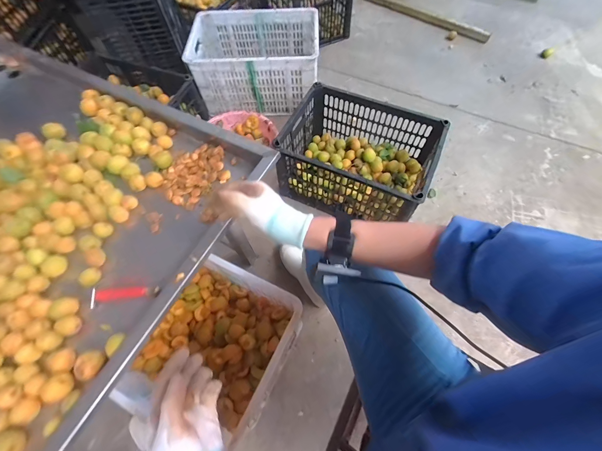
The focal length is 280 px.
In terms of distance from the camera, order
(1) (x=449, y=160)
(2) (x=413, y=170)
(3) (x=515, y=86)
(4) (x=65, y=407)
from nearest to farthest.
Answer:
1. (4) (x=65, y=407)
2. (2) (x=413, y=170)
3. (1) (x=449, y=160)
4. (3) (x=515, y=86)

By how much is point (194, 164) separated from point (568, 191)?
1318 mm

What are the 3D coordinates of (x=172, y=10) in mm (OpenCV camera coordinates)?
(-547, -919, 1175)

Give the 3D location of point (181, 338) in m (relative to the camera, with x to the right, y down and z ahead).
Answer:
(-0.327, 0.310, 0.754)

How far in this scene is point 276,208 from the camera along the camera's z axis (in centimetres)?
37.9

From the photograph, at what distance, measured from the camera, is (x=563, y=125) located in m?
1.158

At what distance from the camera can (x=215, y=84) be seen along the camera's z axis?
1.145 metres

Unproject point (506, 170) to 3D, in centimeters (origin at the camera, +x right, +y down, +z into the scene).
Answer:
(82.8, -22.2, 110.8)

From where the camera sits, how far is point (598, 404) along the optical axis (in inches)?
6.64

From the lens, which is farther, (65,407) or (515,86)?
(515,86)

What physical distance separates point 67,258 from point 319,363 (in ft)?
2.310

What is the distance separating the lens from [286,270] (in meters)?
0.960

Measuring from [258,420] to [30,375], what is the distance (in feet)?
1.792

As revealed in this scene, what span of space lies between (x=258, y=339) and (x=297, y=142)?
0.684 m

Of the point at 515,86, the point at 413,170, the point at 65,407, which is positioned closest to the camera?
the point at 65,407

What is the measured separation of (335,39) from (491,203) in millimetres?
1178

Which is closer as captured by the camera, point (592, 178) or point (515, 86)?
point (592, 178)

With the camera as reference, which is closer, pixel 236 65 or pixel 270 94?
pixel 236 65

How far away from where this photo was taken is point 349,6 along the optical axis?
4.518 ft

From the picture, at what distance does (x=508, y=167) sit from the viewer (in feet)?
3.644

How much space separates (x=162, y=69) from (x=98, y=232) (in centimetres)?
91.6

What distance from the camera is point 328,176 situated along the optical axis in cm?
88.9

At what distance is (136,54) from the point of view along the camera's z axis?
3.628 feet
